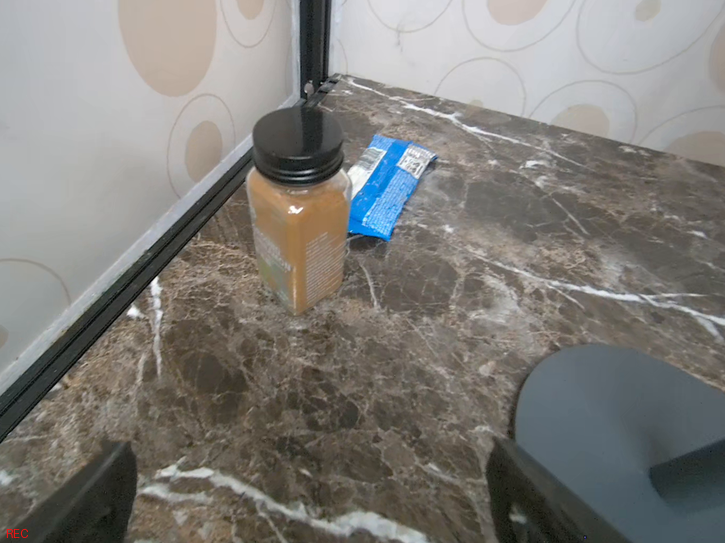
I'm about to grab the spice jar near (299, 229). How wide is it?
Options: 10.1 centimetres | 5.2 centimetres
5.2 centimetres
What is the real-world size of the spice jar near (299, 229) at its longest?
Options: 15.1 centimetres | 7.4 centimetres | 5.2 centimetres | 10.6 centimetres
10.6 centimetres
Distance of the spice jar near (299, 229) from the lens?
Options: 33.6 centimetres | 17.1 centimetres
17.1 centimetres
